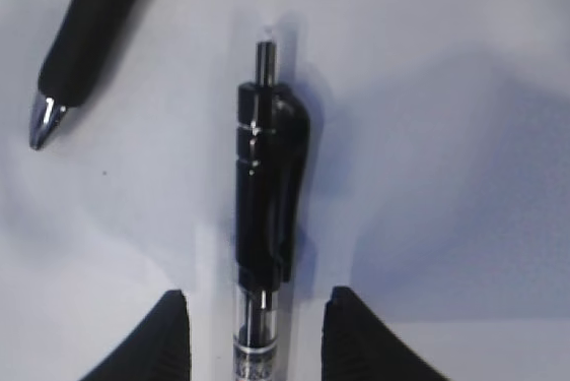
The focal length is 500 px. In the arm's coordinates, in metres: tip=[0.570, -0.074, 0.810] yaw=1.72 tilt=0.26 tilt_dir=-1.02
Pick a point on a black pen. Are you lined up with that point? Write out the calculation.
Black pen: pixel (261, 259)
Going straight down, the gripper lands at: (254, 300)
Offset right in the image ≈ 0.001 m
Offset up in the image ≈ 0.012 m
Image right, in the arm's axes = (cos(yaw), sin(yaw)) = (cos(1.72), sin(1.72)) = (-0.149, 0.989)
Image up, in the arm's axes = (-sin(yaw), cos(yaw)) = (-0.989, -0.149)
Move = offset right × image right + offset up × image up = 0.001 × (-0.149, 0.989) + 0.012 × (-0.989, -0.149) = (-0.012, -0.001) m
Goal = tip + move = (0.570, -0.074) + (-0.012, -0.001) = (0.558, -0.075) m
Distance to move = √((-0.012)² + (-0.001)²) = 0.012 m
Lined up (within 0.02 m)? 0.012 < 0.02, so yes
